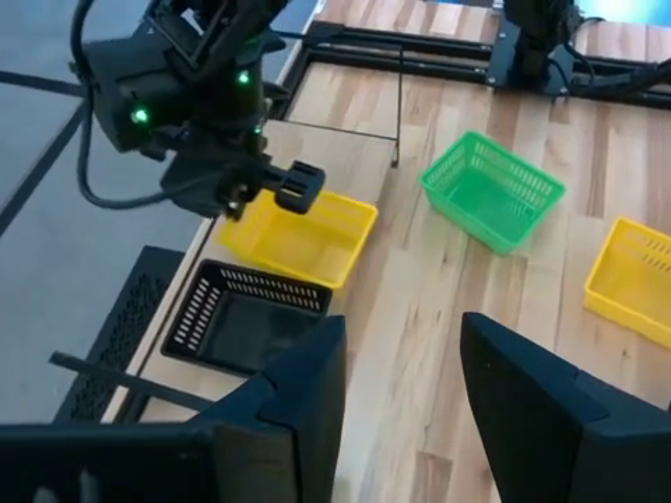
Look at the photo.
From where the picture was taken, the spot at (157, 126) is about 355mm away.
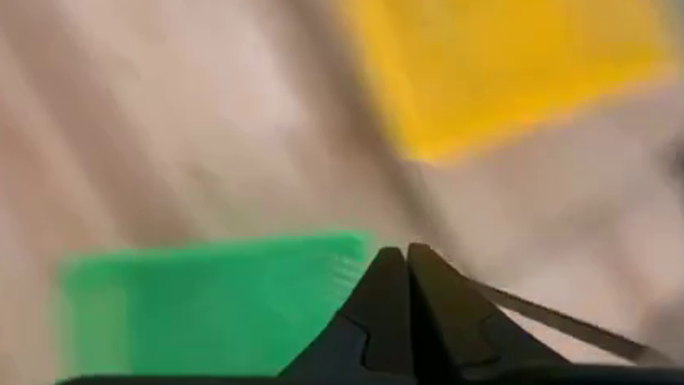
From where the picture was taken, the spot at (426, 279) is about 88mm away.
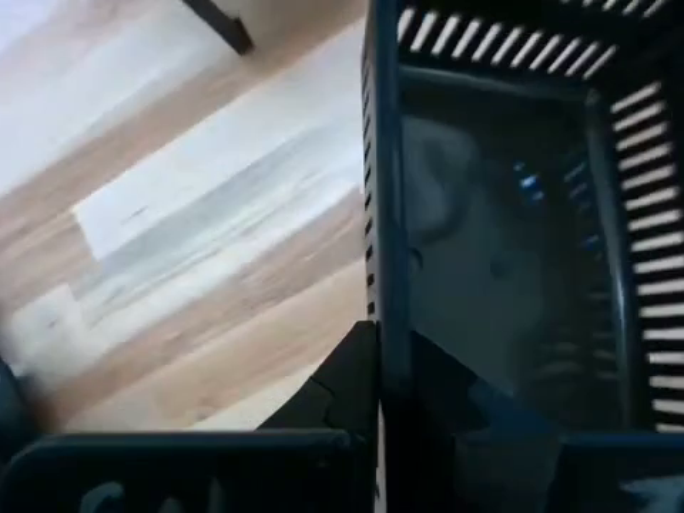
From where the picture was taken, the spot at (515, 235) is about 160mm away.
